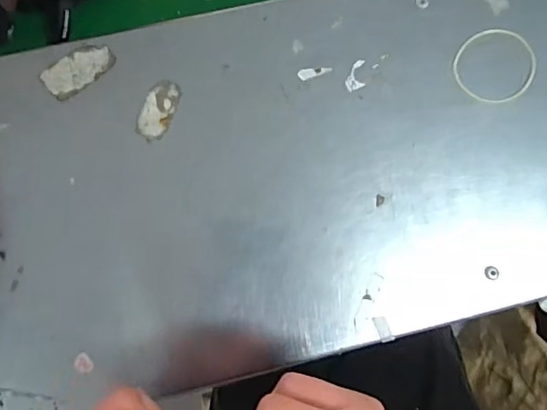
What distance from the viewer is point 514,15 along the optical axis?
1.139ft

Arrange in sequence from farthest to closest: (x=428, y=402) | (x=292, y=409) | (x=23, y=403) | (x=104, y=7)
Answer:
(x=428, y=402) → (x=104, y=7) → (x=23, y=403) → (x=292, y=409)

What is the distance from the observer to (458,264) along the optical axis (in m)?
0.335

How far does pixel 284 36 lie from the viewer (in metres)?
0.332

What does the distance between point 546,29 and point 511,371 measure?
456mm

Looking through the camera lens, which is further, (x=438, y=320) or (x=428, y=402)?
(x=428, y=402)

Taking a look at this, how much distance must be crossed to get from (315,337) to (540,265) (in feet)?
0.502

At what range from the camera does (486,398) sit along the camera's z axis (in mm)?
667

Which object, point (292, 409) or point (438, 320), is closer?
point (292, 409)

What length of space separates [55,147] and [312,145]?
17.1 cm

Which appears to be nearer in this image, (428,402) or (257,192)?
(257,192)

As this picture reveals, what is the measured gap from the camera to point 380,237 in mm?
329

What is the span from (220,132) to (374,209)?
114 mm

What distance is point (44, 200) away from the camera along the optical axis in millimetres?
312

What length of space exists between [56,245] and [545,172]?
332 mm

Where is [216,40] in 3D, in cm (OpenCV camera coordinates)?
(-4.1, -11.6, 32.8)

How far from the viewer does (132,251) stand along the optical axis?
31.9 cm

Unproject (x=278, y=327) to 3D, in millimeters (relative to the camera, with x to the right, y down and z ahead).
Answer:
(1, 75, 323)

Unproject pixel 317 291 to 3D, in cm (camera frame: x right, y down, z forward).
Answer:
(2.7, 5.3, 32.6)

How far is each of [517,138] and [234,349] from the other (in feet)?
0.785

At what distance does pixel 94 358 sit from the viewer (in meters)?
0.313

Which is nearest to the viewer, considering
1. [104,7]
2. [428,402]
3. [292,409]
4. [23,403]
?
[292,409]

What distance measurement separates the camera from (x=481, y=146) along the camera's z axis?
0.343 m
